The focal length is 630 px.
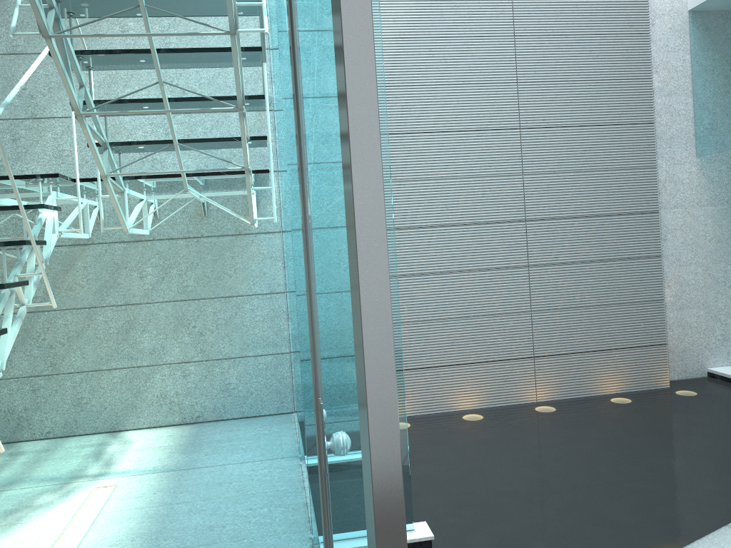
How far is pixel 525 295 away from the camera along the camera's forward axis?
4.29 m

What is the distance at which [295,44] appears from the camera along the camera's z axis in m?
1.28

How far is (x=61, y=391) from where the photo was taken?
4.00 m

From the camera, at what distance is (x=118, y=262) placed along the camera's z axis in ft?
13.3

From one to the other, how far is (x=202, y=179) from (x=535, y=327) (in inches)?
94.3

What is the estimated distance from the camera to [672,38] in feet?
15.2

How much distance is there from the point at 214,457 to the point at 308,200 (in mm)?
2630

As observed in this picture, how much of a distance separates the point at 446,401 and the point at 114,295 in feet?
7.44

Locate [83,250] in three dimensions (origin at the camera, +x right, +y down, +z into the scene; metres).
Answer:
(-1.79, -0.01, 4.01)

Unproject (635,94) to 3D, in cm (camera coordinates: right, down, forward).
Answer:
(188, -109, 439)

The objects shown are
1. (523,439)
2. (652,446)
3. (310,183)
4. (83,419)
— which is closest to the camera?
(310,183)

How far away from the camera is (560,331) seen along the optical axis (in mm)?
4322

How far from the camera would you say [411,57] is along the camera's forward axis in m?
4.15

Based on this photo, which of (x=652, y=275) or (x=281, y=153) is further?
(x=652, y=275)

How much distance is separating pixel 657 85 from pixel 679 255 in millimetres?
1255

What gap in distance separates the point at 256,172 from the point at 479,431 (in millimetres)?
1994

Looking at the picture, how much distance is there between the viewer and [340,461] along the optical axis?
94 centimetres

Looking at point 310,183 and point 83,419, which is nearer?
point 310,183

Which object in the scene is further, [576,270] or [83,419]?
[576,270]

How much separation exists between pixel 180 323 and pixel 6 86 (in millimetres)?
1823

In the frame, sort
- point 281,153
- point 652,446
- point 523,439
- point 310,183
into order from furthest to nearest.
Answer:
1. point 523,439
2. point 652,446
3. point 281,153
4. point 310,183

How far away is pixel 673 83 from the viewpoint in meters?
4.64

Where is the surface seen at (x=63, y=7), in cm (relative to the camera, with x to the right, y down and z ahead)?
(-114, -92, 239)
